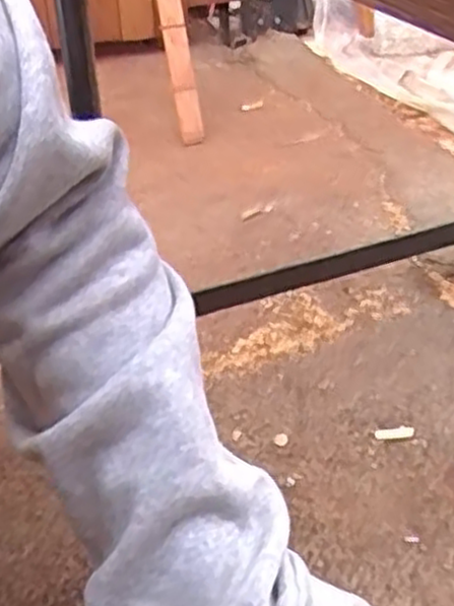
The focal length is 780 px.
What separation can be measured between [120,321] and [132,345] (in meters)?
0.01

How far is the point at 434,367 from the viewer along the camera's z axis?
690mm

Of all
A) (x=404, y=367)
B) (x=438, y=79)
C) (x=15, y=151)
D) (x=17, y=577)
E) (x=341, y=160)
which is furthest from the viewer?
(x=438, y=79)

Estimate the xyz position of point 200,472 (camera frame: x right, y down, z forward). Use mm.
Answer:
(-12, 72, 341)

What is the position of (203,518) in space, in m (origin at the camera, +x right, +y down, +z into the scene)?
(-0.010, 0.092, 0.348)

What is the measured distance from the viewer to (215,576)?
13.54 inches

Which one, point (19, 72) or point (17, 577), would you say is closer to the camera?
point (19, 72)

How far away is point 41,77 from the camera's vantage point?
30.6 cm

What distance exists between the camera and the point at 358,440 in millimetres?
632

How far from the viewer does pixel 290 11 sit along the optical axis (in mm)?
1439

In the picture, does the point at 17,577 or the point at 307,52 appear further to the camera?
the point at 307,52

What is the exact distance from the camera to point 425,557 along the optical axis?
1.788 feet

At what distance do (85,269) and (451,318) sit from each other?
487 millimetres

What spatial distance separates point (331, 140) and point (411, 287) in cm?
39.1

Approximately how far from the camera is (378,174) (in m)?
1.00

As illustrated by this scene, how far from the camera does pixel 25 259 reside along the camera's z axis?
340 mm

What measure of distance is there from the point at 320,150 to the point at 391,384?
49.7cm

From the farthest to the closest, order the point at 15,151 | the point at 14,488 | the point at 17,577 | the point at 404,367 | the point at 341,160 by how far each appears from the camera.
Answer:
the point at 341,160 → the point at 404,367 → the point at 14,488 → the point at 17,577 → the point at 15,151

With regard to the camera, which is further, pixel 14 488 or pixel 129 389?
pixel 14 488

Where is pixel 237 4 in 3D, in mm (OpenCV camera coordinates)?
(21, -596, 1503)

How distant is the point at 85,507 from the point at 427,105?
1.00 meters

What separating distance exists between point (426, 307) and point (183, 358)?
456 mm

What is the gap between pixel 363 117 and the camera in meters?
1.12
